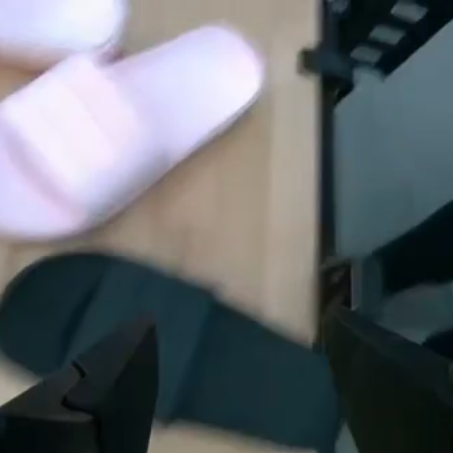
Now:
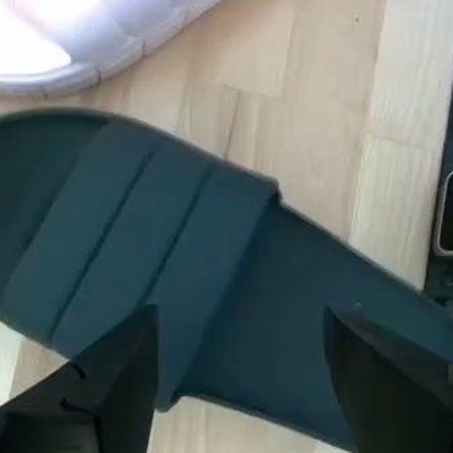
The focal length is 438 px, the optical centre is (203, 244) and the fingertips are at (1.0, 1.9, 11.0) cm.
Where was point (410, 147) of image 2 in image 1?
[295, 253]
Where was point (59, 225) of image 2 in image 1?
[89, 326]
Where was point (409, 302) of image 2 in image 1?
[306, 355]
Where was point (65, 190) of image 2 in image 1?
[90, 304]
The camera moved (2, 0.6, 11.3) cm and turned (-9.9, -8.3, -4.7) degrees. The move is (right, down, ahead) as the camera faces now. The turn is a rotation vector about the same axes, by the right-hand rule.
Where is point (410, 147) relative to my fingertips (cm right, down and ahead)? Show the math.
In image 1: (295, 253)
Lens distortion: small
With the camera's turn undone = (295, 253) rotated by (9.9, 8.3, 4.7) degrees = (367, 186)
Disparity in x = 367 − 410 = -43 px
Pixels from centre = 367 − 203 = 164 px
Depth = (focal length × move right − pixels from centre × move ahead) ÷ disparity = (438 × 2 − 164 × 11.3) ÷ (-43) = (876 − 1853.2) ÷ (-43) = -977.2 ÷ (-43) = 22.7 cm
Right of the camera = (x − centre x) × depth ÷ focal length = (410 − 203) × 22.7 ÷ 438 = 10.7 cm
Down from the camera = (y − centre y) × depth ÷ focal length = (147 − 244) × 22.7 ÷ 438 = -5.0 cm
Offset = (right, down, depth) − fingertips = (10.7, -5.0, 22.7) − (1.0, 1.9, 11.0) = (9.7, -6.9, 11.7) cm
Between the fingers? no
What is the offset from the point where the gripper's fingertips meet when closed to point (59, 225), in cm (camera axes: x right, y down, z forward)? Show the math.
In image 1: (89, 326)
Lens distortion: small
With the camera's turn undone = (89, 326) rotated by (9.9, 8.3, 4.7) degrees = (153, 242)
Disparity in x = 153 − 59 = 94 px
Pixels from centre = 153 − 203 = -50 px
Depth = (focal length × move right − pixels from centre × move ahead) ÷ disparity = (438 × 2 − (-50) × 11.3) ÷ 94 = (876 − (-565)) ÷ 94 = 1441 ÷ 94 = 15.3 cm
Right of the camera = (x − centre x) × depth ÷ focal length = (59 − 203) × 15.3 ÷ 438 = -5.0 cm
Down from the camera = (y − centre y) × depth ÷ focal length = (225 − 244) × 15.3 ÷ 438 = -0.7 cm
Offset = (right, down, depth) − fingertips = (-5.0, -0.7, 15.3) − (1.0, 1.9, 11.0) = (-6.0, -2.6, 4.3) cm
Between the fingers? no
